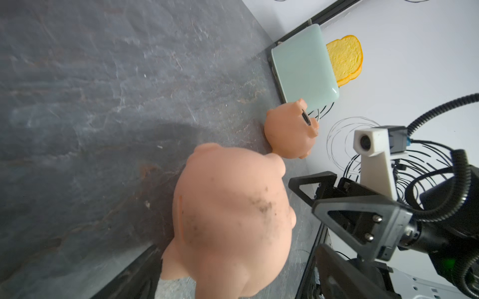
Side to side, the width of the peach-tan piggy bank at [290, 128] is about 11.5cm.
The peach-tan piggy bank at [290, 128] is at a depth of 33.1cm.
